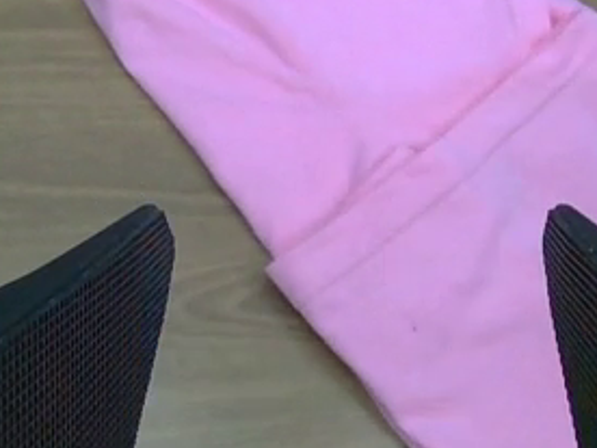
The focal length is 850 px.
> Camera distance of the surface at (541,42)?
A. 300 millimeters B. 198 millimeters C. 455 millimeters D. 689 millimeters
C
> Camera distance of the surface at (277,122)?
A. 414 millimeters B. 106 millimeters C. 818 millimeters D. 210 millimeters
A
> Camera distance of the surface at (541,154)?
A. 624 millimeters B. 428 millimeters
B
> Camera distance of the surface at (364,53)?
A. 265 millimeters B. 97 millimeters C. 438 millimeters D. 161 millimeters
C
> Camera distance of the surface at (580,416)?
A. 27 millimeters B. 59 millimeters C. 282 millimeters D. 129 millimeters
D
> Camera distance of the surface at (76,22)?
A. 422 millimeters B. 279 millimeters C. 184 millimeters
A
